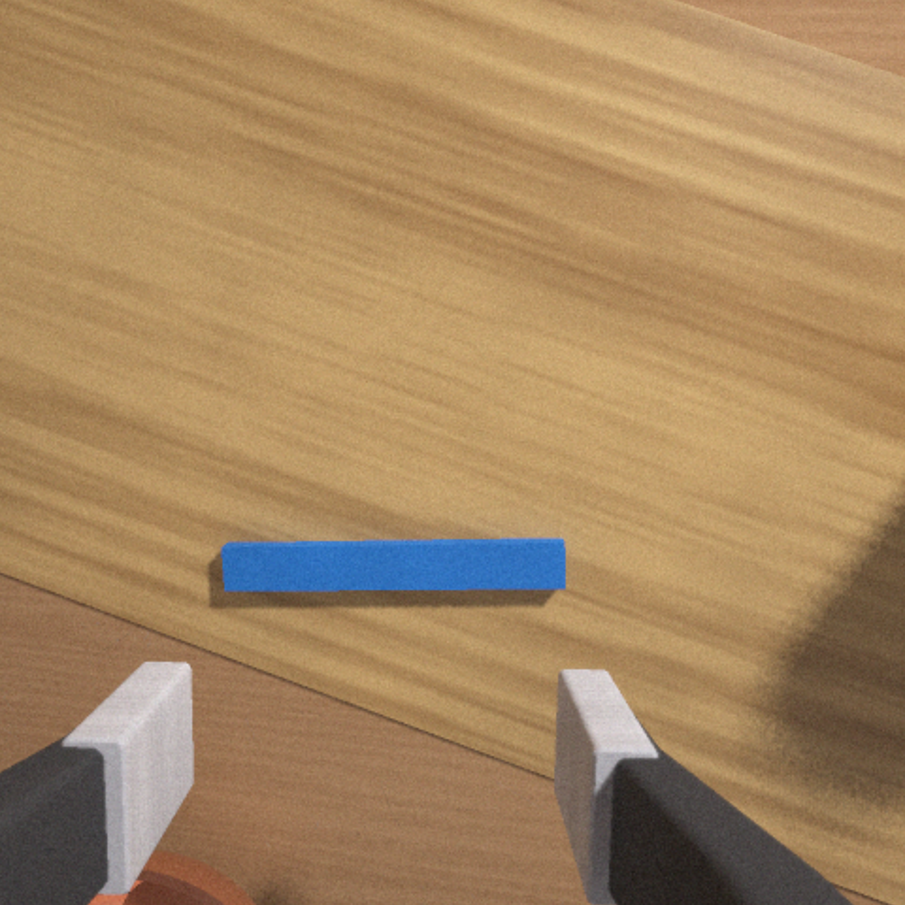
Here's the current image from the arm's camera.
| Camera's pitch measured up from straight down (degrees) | 9° |
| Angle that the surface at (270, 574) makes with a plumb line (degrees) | 90° |
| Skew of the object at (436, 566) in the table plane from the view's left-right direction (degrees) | 2° |
